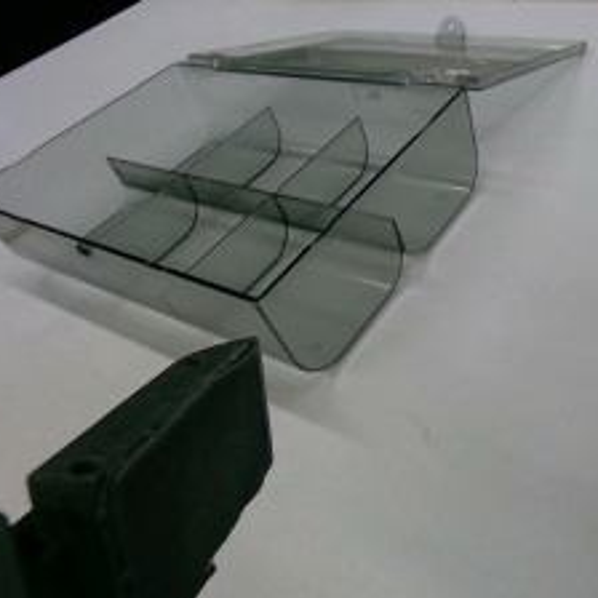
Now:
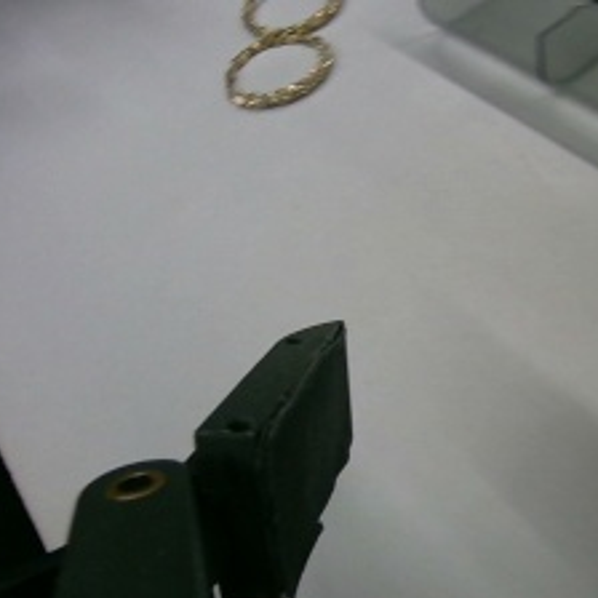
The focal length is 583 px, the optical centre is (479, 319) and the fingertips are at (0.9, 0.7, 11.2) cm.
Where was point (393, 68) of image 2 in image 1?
[6, 302]
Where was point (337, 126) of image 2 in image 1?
out of view
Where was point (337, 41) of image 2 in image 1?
out of view
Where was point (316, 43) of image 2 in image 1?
out of view
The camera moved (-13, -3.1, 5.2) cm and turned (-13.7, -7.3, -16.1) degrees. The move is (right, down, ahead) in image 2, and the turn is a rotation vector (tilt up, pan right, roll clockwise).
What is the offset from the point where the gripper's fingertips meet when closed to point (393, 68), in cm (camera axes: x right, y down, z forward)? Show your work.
Match in image 1: (6, 302)
Lens distortion: small
With the camera's turn undone = (6, 302) rotated by (13.7, 7.3, 16.1) degrees = (135, 49)
Parallax in x = 135 - 393 = -258 px
Pixels from centre = 135 - 479 = -344 px
Depth = (focal length × move right - pixels from centre × move ahead) / parallax = (583 × (-13) - (-344) × 5.2) / (-258) = (-7579 - (-1788.8)) / (-258) = -5790.2 / (-258) = 22.4 cm
Right of the camera = (x - centre x) × depth / focal length = (393 - 479) × 22.4 / 583 = -3.3 cm
Down from the camera = (y - centre y) × depth / focal length = (68 - 319) × 22.4 / 583 = -9.6 cm
Offset = (right, down, depth) - fingertips = (-3.3, -9.6, 22.4) - (0.9, 0.7, 11.2) = (-4.2, -10.3, 11.2) cm
Is that point where the fingertips would close? no
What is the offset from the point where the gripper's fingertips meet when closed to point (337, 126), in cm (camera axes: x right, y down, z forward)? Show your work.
Match in image 1: out of view, so can't triangulate
Depth by eye ≈ 20.4 cm
Right of the camera = (x - centre x) × depth / focal length = (337 - 479) × 20.4 / 583 = -5.0 cm
Down from the camera = (y - centre y) × depth / focal length = (126 - 319) × 20.4 / 583 = -6.8 cm
Offset = (right, down, depth) - fingertips = (-5.0, -6.8, 20.4) - (0.9, 0.7, 11.2) = (-5.9, -7.5, 9.2) cm
Is that point where the fingertips would close? no
